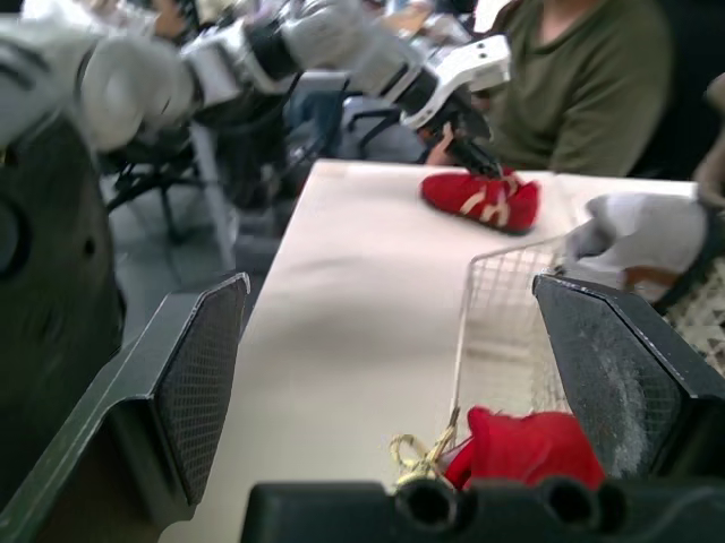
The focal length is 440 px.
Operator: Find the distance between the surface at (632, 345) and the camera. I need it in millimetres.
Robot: That's 69 mm.
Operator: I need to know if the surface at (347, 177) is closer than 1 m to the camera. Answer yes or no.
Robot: Yes
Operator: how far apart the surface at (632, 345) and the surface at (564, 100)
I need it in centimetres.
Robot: Roughly 89.0 cm in a straight line.
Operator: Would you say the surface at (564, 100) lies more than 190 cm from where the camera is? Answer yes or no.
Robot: No
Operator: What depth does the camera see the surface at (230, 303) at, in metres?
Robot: The depth is 0.089 m.
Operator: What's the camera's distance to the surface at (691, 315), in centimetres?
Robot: About 25.1 cm from the camera.
